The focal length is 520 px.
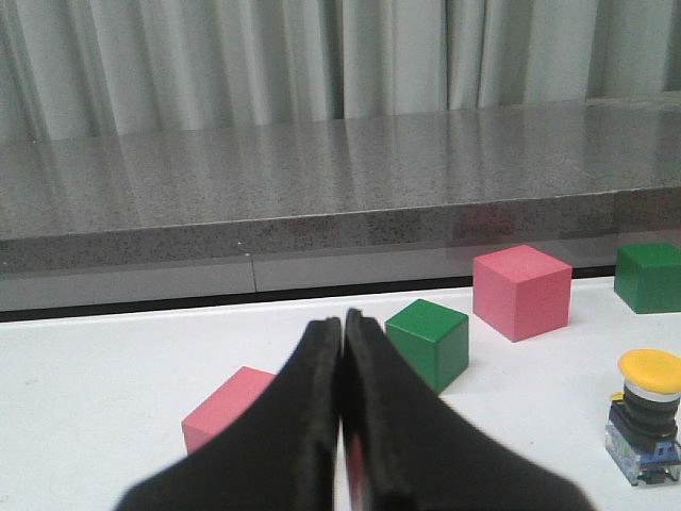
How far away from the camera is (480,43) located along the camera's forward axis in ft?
3.53

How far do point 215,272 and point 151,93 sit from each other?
2.280 feet

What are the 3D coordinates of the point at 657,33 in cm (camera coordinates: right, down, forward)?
(64.8, -40.7, 107.9)

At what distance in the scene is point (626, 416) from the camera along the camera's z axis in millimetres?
319

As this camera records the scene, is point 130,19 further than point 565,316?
Yes

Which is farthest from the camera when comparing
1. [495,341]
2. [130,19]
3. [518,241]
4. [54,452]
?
[130,19]

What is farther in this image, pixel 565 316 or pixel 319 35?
pixel 319 35

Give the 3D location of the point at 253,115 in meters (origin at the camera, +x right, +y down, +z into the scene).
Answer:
(-0.187, -0.248, 1.113)

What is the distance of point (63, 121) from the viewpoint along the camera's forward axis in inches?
42.82

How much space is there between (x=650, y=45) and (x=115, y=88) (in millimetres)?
1101

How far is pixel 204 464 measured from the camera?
6.3cm

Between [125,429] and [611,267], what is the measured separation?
0.49 metres

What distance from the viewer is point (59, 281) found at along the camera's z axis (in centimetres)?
54.8

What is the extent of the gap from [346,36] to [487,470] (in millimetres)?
1081

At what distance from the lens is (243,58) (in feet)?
3.53

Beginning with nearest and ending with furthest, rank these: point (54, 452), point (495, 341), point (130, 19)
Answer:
point (54, 452)
point (495, 341)
point (130, 19)

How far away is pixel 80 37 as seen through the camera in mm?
1062

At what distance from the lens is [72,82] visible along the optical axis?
108.2cm

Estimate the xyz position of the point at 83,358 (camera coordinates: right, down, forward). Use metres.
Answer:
(-0.241, 0.118, 0.491)

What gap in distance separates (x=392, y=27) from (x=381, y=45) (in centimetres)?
4.3

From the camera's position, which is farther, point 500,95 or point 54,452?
point 500,95

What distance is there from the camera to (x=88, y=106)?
111.6 cm

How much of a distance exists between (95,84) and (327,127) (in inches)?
19.53
